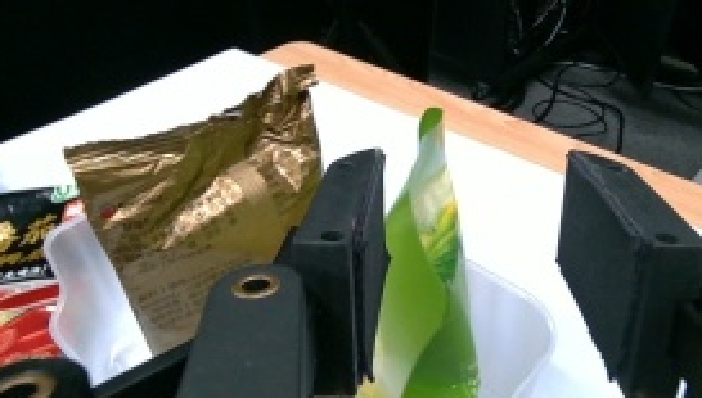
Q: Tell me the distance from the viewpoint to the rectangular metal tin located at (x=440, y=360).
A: Not found
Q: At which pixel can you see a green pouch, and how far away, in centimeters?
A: (x=430, y=306), 13.6 centimetres
